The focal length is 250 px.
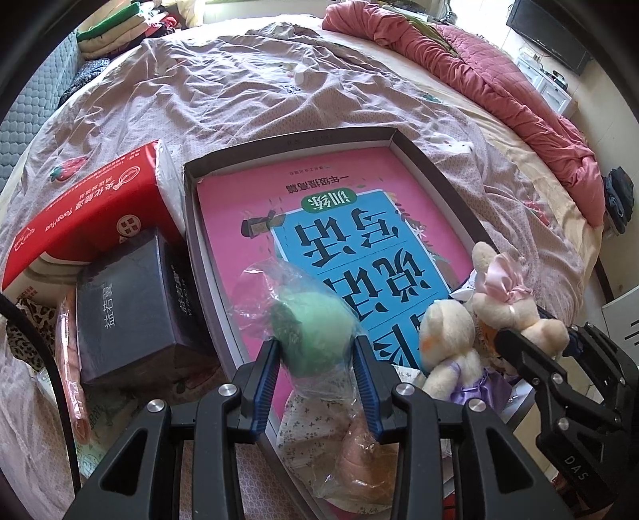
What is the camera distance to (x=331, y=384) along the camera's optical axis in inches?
4.14

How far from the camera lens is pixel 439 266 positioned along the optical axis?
193 millimetres

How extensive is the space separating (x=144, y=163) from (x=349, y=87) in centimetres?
36.6

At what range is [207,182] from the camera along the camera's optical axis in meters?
0.185

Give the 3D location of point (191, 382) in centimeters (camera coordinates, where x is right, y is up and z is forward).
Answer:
(-8.8, -7.1, 14.4)

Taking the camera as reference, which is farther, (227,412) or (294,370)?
(294,370)

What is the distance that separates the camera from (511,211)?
236 mm

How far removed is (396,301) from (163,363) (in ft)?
0.514

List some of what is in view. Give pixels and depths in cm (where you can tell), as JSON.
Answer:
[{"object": "pink quilt", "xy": [499, 92]}, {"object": "red tissue pack", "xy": [92, 208]}, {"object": "dark box", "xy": [127, 300], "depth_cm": 9.8}, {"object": "lilac bed sheet", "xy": [248, 92], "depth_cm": 28.1}, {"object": "shallow grey box", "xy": [295, 141], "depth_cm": 20.5}, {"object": "green soft toy", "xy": [315, 315], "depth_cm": 9.8}]

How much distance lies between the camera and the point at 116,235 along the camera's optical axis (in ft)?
0.354

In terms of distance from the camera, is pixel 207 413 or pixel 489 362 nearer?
pixel 207 413

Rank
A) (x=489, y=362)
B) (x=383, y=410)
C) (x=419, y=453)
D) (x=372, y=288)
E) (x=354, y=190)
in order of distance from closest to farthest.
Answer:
(x=419, y=453) → (x=383, y=410) → (x=489, y=362) → (x=372, y=288) → (x=354, y=190)

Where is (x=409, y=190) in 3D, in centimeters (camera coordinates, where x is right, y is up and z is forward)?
(9.3, 9.1, 22.4)

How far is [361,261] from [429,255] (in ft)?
0.211

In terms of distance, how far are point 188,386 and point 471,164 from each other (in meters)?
0.361

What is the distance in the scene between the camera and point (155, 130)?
0.781ft

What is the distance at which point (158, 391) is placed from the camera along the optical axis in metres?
0.136

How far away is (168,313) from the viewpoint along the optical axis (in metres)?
0.097
